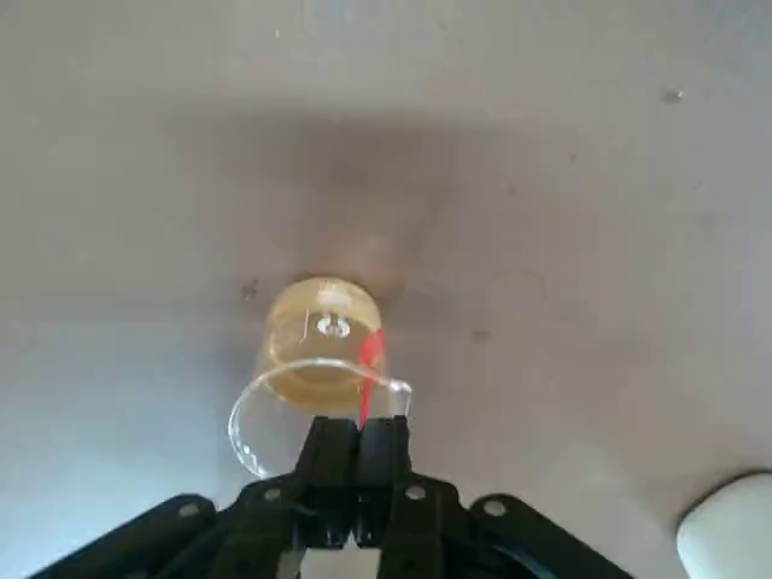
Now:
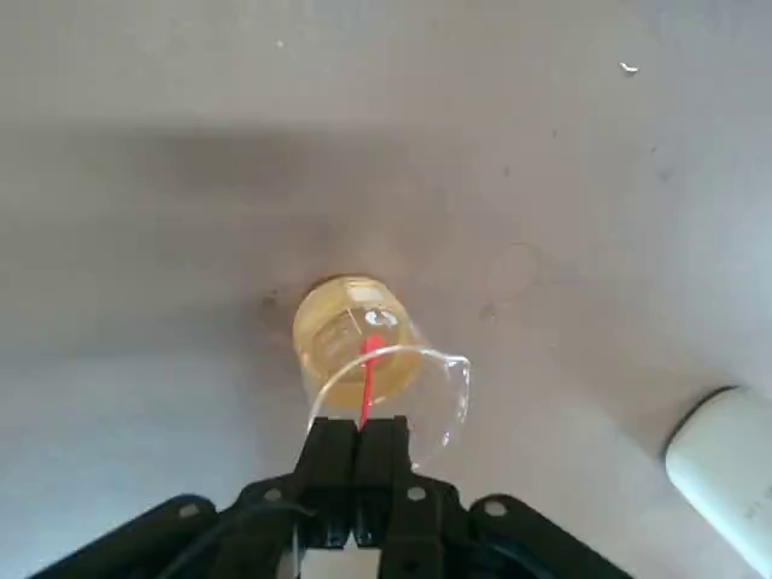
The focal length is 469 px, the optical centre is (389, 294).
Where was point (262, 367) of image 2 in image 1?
[237, 352]
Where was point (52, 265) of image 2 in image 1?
[48, 224]
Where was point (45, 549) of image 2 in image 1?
[28, 481]
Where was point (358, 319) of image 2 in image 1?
[311, 323]
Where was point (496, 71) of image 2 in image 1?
[511, 81]
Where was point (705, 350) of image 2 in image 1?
[740, 423]
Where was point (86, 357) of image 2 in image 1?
[73, 314]
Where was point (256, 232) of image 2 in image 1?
[240, 219]
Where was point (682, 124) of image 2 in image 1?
[736, 163]
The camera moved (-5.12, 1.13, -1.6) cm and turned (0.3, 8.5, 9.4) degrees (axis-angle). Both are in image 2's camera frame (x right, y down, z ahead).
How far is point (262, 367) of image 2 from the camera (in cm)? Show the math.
Match in image 1: (237, 352)
Lens distortion: small
Corrected for the turn = (237, 352) rotated by (-0.3, -8.5, -9.4) degrees = (169, 390)
Disparity in x = 169 - 262 = -93 px
Pixels from centre = 169 - 389 = -220 px
Depth = (focal length · move right - pixels from centre · move ahead) / disparity = (469 · (-5.12) - (-220) · (-1.6)) / (-93) = (-2401.28 - 352) / (-93) = -2753.28 / (-93) = 29.6 cm
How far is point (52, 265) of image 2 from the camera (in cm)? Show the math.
Match in image 1: (48, 224)
Lens distortion: small
Corrected for the turn = (48, 224) rotated by (-0.3, -8.5, -9.4) degrees = (-80, 288)
Disparity in x = -80 - 52 = -132 px
Pixels from centre = -80 - 389 = -469 px
Depth = (focal length · move right - pixels from centre · move ahead) / disparity = (469 · (-5.12) - (-469) · (-1.6)) / (-132) = (-2401.28 - 750.4) / (-132) = -3151.68 / (-132) = 23.9 cm
